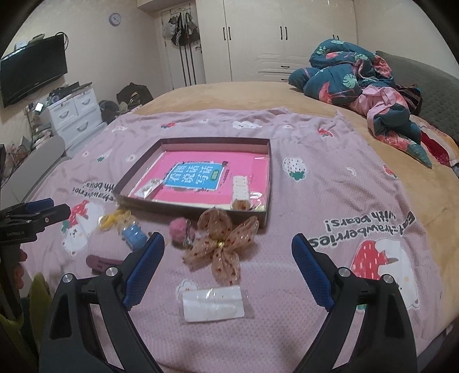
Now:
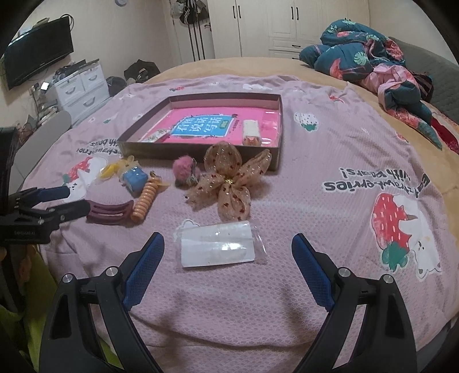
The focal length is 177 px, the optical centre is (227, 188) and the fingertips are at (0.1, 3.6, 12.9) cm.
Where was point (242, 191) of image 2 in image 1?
[233, 257]
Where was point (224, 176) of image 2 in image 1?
[216, 241]
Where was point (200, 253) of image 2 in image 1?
[199, 311]
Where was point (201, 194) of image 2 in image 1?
[197, 258]
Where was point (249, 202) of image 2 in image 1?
[239, 267]
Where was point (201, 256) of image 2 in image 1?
[200, 313]
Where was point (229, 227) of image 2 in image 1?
[222, 291]
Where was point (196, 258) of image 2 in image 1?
[197, 315]
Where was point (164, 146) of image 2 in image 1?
[160, 204]
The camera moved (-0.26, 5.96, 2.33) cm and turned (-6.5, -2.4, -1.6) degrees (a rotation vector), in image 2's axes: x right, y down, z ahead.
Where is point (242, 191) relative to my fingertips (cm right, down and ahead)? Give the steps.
In image 1: (233, 257)
Lens distortion: too large to triangulate
Estimated depth ≈ 20.1 cm
Right of the camera = (x - centre x) · depth / focal length = (242 - 227) · 20.1 / 177 = 1.7 cm
Down from the camera = (y - centre y) · depth / focal length = (191 - 188) · 20.1 / 177 = 0.3 cm
Offset = (right, down, depth) - fingertips = (1.7, 0.3, 20.1) - (0.1, 3.6, 12.9) = (1.6, -3.3, 7.2) cm
Would closing now pinch that exact spot? no
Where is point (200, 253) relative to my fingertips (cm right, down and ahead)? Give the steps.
In image 1: (199, 311)
Lens distortion: too large to triangulate
Estimated depth ≈ 15.8 cm
Right of the camera ≈ -2.6 cm
Down from the camera ≈ 6.1 cm
Offset = (right, down, depth) - fingertips = (-2.6, 6.1, 15.8) - (0.1, 3.6, 12.9) = (-2.7, 2.5, 2.9) cm
Would closing now pinch that exact spot? no
